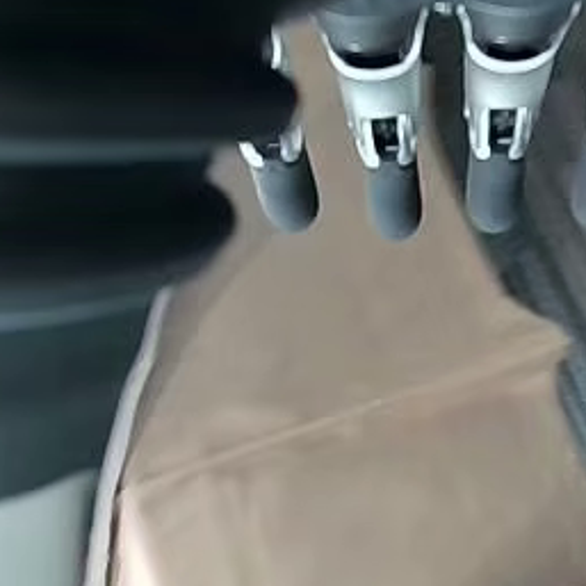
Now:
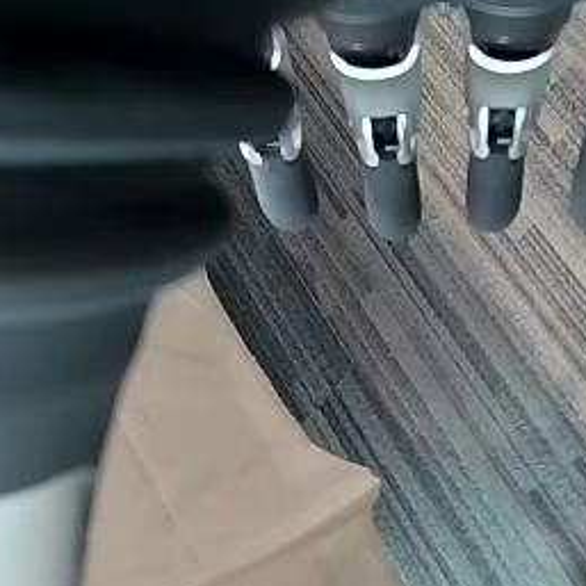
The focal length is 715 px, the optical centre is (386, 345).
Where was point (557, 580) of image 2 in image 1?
out of view
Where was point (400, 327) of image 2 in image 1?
out of view
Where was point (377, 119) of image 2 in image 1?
on the gripper
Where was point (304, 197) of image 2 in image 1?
on the gripper
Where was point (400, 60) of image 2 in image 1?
on the gripper
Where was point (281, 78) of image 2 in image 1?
on the gripper
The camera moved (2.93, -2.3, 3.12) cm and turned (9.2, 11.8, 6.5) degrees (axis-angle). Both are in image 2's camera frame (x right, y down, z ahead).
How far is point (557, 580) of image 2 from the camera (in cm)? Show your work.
In image 1: out of view, so can't triangulate
Depth by eye ≈ 68.8 cm
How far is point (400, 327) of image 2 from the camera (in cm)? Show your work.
In image 1: out of view, so can't triangulate
Depth by eye ≈ 75.8 cm
